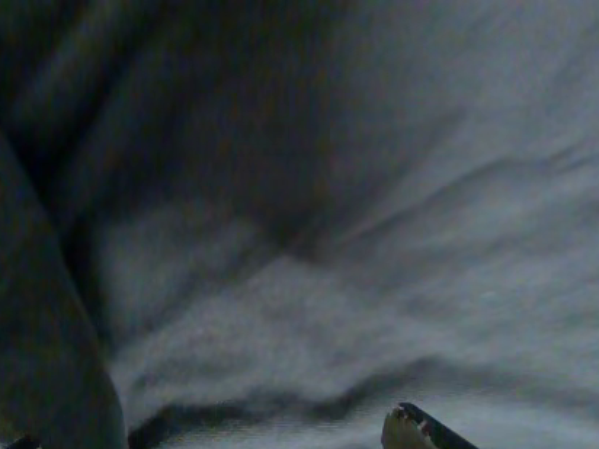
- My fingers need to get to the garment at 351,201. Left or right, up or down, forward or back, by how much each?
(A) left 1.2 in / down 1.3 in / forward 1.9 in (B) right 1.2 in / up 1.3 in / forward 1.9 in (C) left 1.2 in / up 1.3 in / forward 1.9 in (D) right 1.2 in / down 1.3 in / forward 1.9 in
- (B) right 1.2 in / up 1.3 in / forward 1.9 in
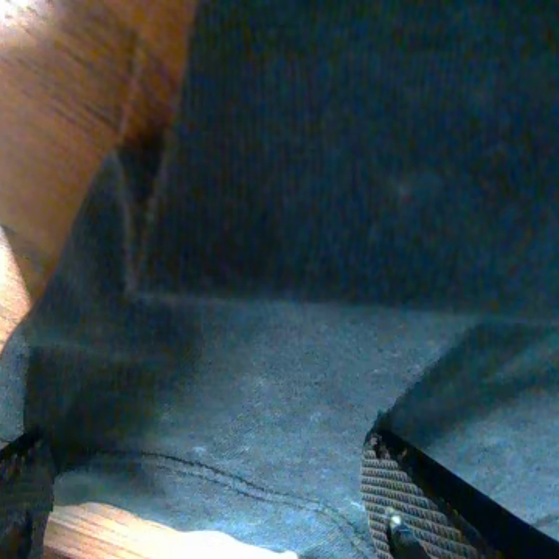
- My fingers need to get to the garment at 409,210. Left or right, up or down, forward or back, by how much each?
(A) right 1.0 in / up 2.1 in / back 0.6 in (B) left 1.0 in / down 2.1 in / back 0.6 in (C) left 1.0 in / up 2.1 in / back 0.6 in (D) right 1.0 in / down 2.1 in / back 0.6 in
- (A) right 1.0 in / up 2.1 in / back 0.6 in
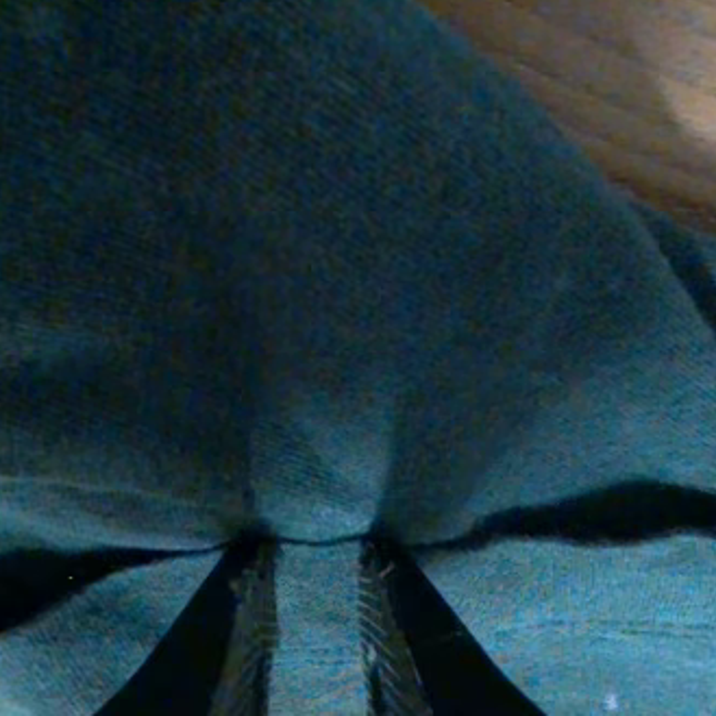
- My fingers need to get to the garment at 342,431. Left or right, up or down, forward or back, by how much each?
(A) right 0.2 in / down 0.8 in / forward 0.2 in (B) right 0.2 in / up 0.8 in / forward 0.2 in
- (B) right 0.2 in / up 0.8 in / forward 0.2 in
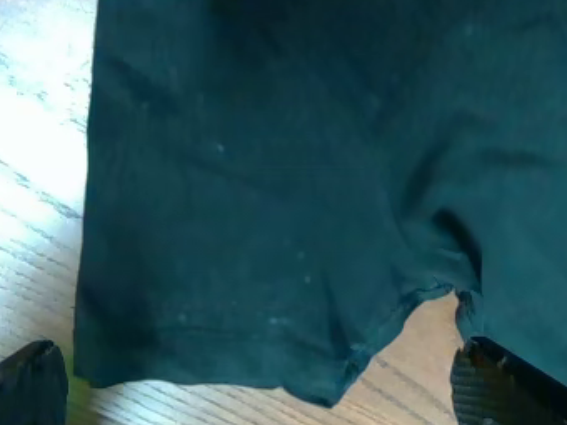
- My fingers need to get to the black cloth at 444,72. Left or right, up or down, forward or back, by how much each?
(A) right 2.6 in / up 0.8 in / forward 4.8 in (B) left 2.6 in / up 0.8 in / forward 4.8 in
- (A) right 2.6 in / up 0.8 in / forward 4.8 in
